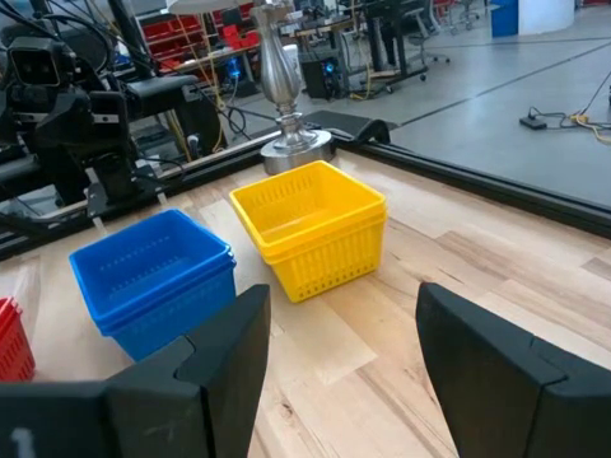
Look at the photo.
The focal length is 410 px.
* **point (378,331) camera depth:** 0.315m
* **the yellow baskets at (312,229) camera depth:** 0.323m
* **point (15,27) camera depth:** 0.514m
* **point (532,154) camera depth:** 2.050m
* **point (388,290) camera depth:** 0.356m
* **point (569,342) camera depth:** 0.266m
* **estimated depth of point (514,289):** 0.322m
